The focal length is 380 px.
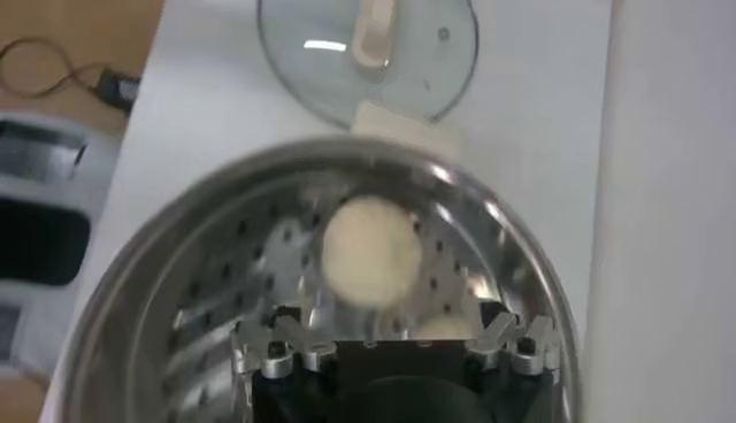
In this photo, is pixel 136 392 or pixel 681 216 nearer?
pixel 136 392

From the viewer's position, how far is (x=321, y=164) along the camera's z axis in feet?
0.848

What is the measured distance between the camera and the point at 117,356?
23.7cm

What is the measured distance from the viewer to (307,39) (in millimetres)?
472

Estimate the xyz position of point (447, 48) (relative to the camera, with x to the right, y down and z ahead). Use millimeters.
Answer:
(101, -223, 495)

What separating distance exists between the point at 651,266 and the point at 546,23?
35.1 centimetres

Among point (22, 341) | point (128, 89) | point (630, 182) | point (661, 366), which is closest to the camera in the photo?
point (661, 366)

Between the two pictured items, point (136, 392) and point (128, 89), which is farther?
point (128, 89)

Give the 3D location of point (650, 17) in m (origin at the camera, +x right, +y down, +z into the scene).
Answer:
(0.393, -0.282, 0.527)

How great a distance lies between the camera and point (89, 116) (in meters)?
1.092

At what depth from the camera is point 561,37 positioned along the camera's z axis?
0.526 meters

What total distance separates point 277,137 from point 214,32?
0.498 feet

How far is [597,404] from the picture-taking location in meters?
0.450

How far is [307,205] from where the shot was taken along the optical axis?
293 millimetres

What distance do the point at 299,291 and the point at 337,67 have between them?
0.307m

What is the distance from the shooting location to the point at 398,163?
0.808 feet

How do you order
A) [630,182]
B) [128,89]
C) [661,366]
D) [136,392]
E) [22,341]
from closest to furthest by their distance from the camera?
[136,392] → [661,366] → [630,182] → [22,341] → [128,89]

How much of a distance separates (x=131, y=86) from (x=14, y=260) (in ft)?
1.886

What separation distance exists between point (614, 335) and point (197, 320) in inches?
18.54

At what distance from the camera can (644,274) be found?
46.1 centimetres

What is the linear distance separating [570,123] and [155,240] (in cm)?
51.2

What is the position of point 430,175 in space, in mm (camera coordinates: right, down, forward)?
(39, -28, 247)

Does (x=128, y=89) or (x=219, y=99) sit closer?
(x=219, y=99)
